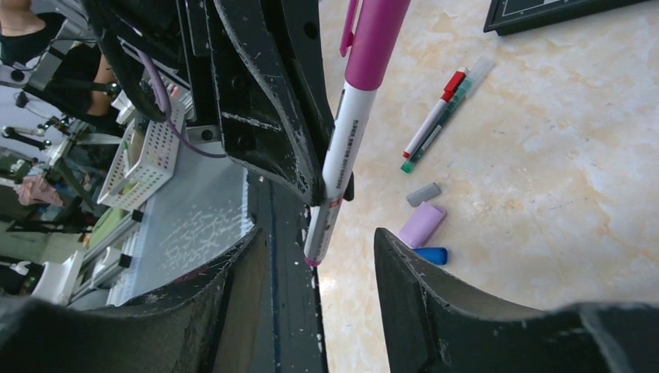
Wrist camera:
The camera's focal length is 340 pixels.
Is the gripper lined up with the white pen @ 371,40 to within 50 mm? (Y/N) N
